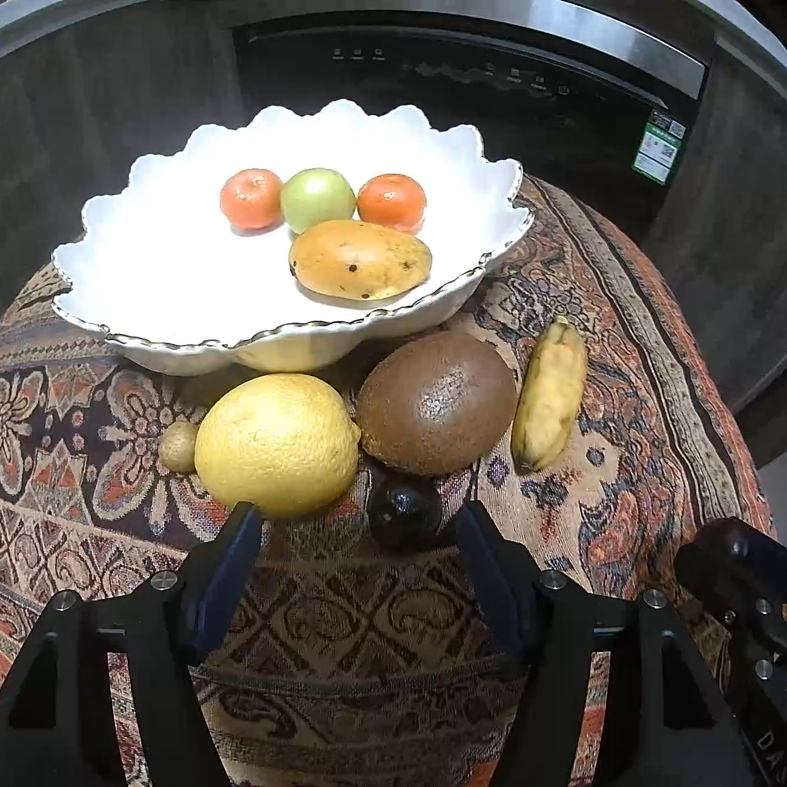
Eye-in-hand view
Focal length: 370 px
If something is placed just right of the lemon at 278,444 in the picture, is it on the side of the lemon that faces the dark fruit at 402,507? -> yes
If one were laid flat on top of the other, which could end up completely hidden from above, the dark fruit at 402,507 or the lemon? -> the dark fruit
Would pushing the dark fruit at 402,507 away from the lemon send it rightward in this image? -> yes
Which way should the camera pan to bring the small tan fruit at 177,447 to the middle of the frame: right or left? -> left
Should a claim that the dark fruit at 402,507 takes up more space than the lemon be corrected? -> yes
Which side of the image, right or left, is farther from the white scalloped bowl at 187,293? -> right
